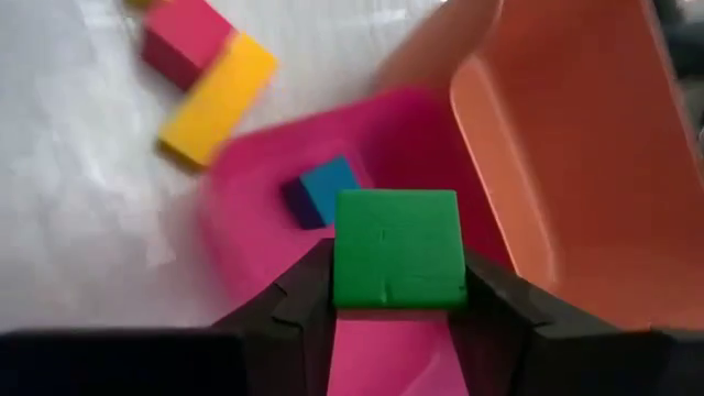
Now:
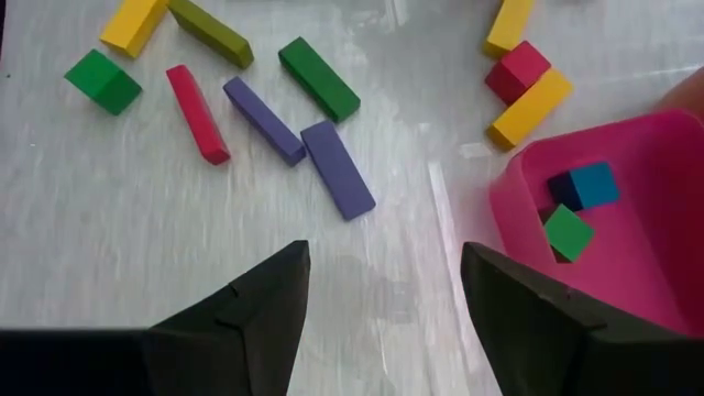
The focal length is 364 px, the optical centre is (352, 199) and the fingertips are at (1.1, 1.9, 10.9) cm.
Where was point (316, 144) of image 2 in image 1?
out of view
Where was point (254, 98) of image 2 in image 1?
out of view
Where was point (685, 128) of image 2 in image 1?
[421, 105]
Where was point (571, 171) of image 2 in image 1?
[302, 176]
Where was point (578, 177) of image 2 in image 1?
[312, 184]
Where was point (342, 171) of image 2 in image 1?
out of view
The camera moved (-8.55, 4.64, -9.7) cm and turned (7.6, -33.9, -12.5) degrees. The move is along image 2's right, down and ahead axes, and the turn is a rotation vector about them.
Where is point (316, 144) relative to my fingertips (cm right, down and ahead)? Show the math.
In image 1: out of view, so can't triangulate
Depth by eye ≈ 27.2 cm
Right of the camera = (x − centre x) × depth ÷ focal length = (316 − 352) × 27.2 ÷ 364 = -2.7 cm
Down from the camera = (y − centre y) × depth ÷ focal length = (144 − 199) × 27.2 ÷ 364 = -4.1 cm
From the fingertips = (right, down, depth) − fingertips = (-2.7, -4.1, 27.2) − (1.1, 1.9, 10.9) = (-3.8, -6.0, 16.3) cm
If I closed now, would that point be between the fingertips? no
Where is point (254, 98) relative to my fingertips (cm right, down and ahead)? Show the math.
In image 1: out of view, so can't triangulate
Depth by eye ≈ 27.0 cm
Right of the camera = (x − centre x) × depth ÷ focal length = (254 − 352) × 27.0 ÷ 364 = -7.3 cm
Down from the camera = (y − centre y) × depth ÷ focal length = (98 − 199) × 27.0 ÷ 364 = -7.5 cm
From the fingertips = (right, down, depth) − fingertips = (-7.3, -7.5, 27.0) − (1.1, 1.9, 10.9) = (-8.4, -9.4, 16.1) cm
If I closed now, would that point be between the fingertips? no
